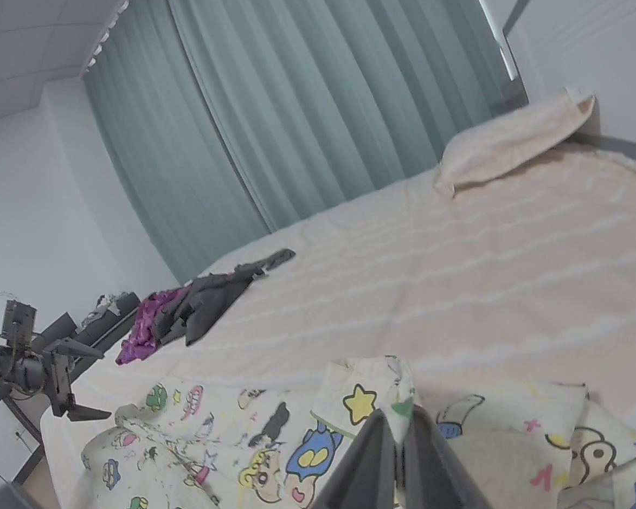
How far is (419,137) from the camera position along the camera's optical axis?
4.572ft

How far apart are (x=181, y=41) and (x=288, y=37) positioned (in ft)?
3.057

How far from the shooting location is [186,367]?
48.3 centimetres

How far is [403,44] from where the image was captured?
1.221 m

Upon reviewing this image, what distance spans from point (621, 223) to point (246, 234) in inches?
86.82

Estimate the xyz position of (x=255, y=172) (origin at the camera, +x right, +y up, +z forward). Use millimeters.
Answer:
(-439, 554, 1933)

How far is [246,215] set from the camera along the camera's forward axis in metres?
2.130

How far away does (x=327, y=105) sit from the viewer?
1532 mm

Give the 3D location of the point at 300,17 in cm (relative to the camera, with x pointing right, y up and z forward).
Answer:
(-17.4, 134.0, 135.6)

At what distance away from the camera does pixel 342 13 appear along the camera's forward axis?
1.256 meters

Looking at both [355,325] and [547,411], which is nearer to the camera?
[547,411]

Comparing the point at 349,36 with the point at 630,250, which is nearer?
the point at 630,250

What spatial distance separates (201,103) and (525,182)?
2.118 metres

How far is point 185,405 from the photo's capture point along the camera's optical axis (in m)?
0.350

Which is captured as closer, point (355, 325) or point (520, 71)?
point (355, 325)

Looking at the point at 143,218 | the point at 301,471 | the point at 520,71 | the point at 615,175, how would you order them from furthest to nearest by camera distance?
the point at 143,218 > the point at 520,71 > the point at 615,175 > the point at 301,471

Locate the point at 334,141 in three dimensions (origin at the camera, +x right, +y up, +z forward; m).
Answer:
(0.080, 0.662, 1.610)

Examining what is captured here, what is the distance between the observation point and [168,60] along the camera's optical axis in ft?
6.079

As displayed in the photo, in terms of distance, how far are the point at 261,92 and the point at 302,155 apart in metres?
0.490

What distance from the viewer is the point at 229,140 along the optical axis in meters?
1.897

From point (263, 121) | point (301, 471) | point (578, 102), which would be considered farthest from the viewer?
point (263, 121)

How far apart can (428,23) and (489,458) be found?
1.705 metres

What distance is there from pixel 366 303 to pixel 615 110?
57.2cm
